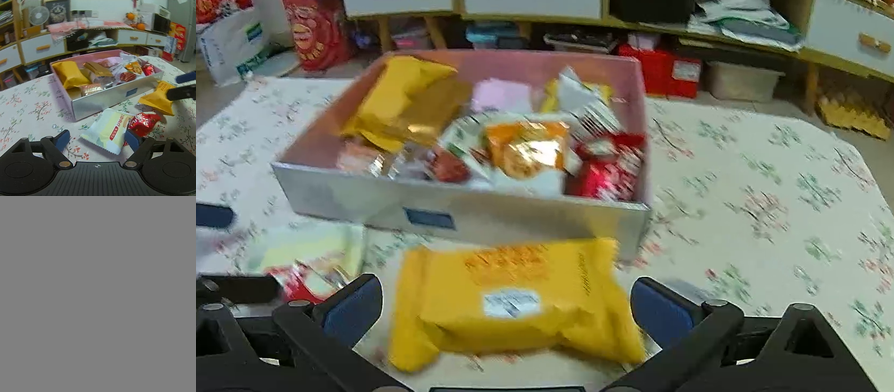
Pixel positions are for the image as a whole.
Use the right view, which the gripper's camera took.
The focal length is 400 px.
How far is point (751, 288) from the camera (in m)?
0.200
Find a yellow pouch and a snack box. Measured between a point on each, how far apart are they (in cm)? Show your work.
Yellow pouch: at (513, 304), depth ≈ 16.2 cm
Snack box: at (465, 213), depth ≈ 22.3 cm
Gap in the image plane ≈ 4.3 cm
Depth gap = 22.3 - 16.2 = 6.1 cm
Total distance = √(gap in the image plane² + depth gap²) = √(4.3² + 6.1²) = 7.5 cm
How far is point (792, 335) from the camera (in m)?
0.066
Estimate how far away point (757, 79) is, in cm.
90.9
